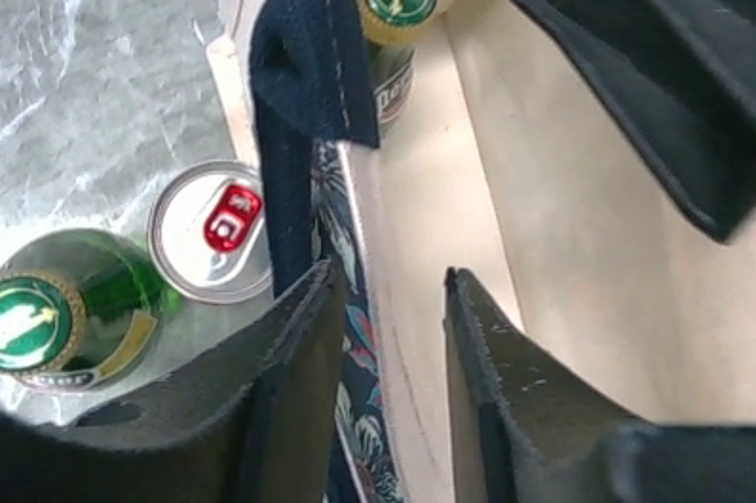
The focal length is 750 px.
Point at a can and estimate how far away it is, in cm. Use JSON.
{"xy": [207, 242], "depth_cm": 26.2}
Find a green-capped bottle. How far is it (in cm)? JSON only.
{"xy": [69, 314], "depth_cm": 20.0}
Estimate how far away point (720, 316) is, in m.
0.267
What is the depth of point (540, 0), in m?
0.142
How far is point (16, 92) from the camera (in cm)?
37.2
